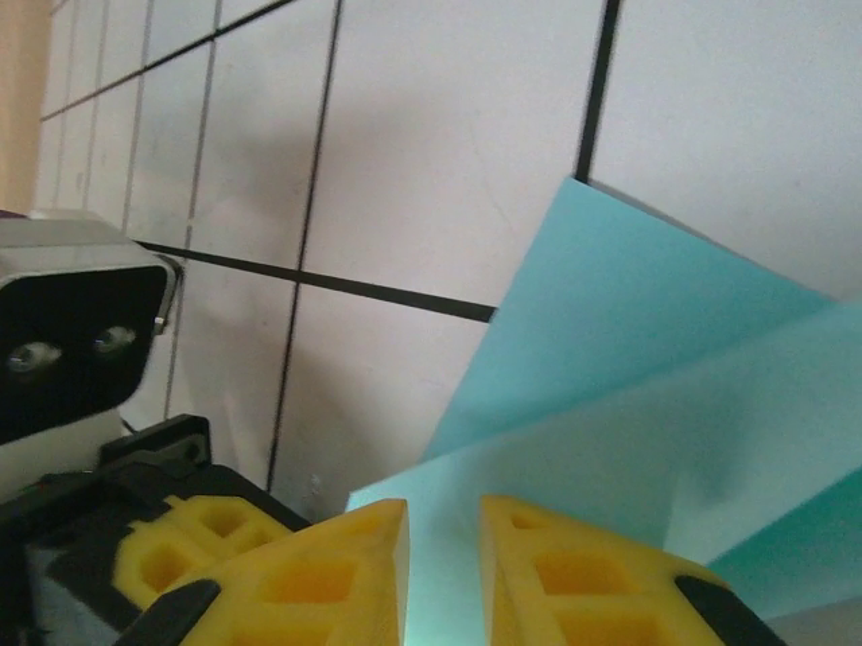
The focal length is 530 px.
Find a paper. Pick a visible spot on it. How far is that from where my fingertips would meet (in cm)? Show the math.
Where the fingertips would meet: at (442, 524), depth ≈ 9.3 cm
Paper: at (621, 296), depth ≈ 9.9 cm
Ahead = object depth - fingertip depth = 9.9 - 9.3 = 0.6 cm
Right of the fingertips ≈ 3.4 cm
Down from the fingertips ≈ -4.0 cm
Distance = sqrt(ahead^2 + right^2 + down^2) = sqrt(0.6^2 + 3.4^2 + (-4.0)^2) = 5.3 cm
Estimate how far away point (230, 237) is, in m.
0.216
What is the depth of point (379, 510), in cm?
8.3
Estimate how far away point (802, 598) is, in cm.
7.7
